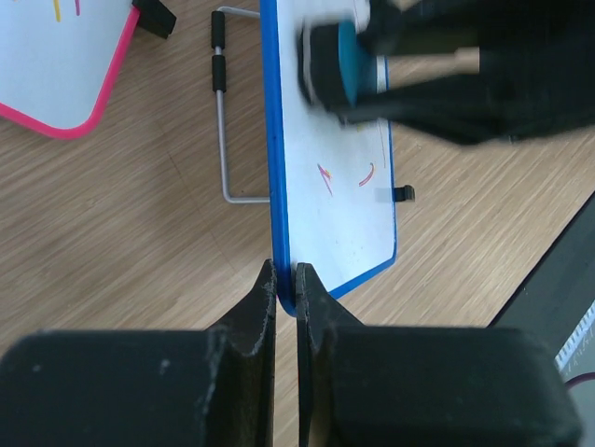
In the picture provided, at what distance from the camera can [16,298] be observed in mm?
230

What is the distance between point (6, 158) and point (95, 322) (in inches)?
4.73

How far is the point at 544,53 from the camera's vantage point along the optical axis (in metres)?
0.117

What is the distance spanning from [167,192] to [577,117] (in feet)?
0.792

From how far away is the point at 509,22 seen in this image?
0.151 m

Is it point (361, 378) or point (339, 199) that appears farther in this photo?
point (339, 199)

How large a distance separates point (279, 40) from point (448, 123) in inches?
3.45

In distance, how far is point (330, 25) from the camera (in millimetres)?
150

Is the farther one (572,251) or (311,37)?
(572,251)

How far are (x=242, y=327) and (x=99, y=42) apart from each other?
220 millimetres

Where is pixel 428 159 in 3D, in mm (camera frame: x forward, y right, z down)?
(376, 135, -66)

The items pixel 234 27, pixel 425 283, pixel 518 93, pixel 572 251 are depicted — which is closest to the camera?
pixel 518 93

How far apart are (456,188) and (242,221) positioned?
239mm

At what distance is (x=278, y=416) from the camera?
30.1cm

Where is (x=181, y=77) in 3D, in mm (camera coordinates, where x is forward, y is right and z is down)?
(276, -88, -110)

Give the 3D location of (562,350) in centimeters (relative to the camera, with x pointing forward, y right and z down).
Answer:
(45.3, 33.3, 15.9)

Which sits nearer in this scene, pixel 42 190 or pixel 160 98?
pixel 42 190

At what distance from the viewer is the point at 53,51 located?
0.659 feet

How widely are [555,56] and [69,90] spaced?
0.775 feet

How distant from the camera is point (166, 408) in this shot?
29 mm

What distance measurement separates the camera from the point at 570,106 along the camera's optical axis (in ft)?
0.365

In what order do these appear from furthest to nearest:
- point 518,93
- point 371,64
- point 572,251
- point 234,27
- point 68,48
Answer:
1. point 572,251
2. point 234,27
3. point 68,48
4. point 371,64
5. point 518,93

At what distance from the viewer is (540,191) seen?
0.452 metres
